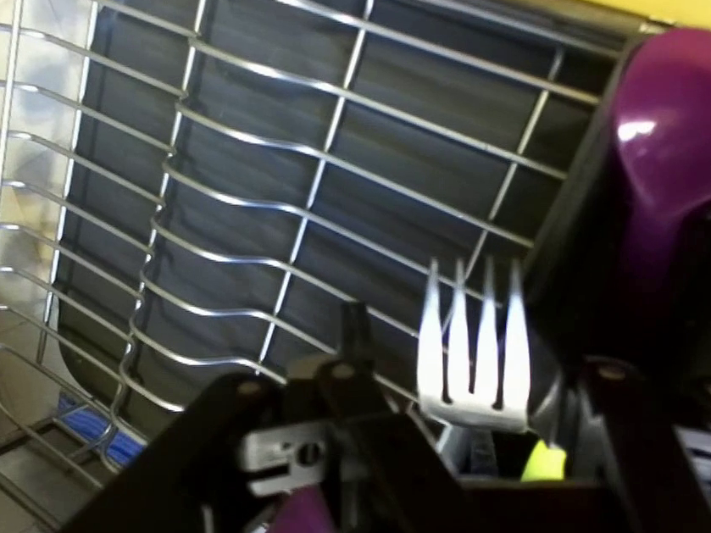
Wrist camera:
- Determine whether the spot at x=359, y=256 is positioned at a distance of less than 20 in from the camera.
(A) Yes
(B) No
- (A)
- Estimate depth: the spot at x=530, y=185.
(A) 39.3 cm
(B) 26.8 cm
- (B)
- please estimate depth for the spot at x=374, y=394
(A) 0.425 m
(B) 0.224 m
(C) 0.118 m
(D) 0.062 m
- (C)
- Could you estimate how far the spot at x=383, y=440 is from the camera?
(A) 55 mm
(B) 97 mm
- (B)
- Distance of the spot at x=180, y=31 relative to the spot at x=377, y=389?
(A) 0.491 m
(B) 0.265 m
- (B)
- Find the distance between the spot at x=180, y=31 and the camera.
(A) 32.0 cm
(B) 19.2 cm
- (A)
